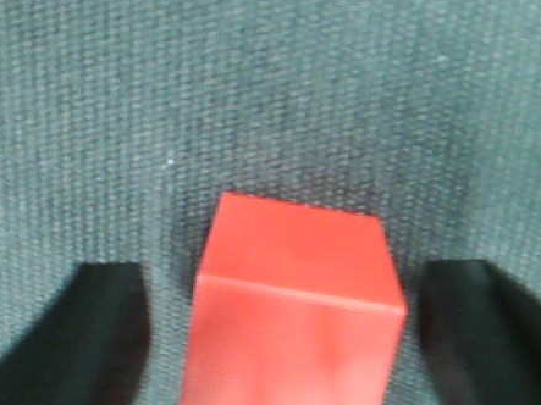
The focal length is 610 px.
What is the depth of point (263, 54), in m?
0.105
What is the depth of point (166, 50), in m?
0.103
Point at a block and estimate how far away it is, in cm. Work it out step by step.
Position in the image: (296, 327)
Opposite edges: (191, 316), (399, 345)
Size in pixels = sqrt((399 - 191)**2 + (345 - 316)**2) = 210 px
Actual size ~ 3.2 cm
Depth = focal length * actual size / size in pixels = 610 * 3.2 / 210 = 9.3 cm
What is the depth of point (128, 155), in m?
0.108
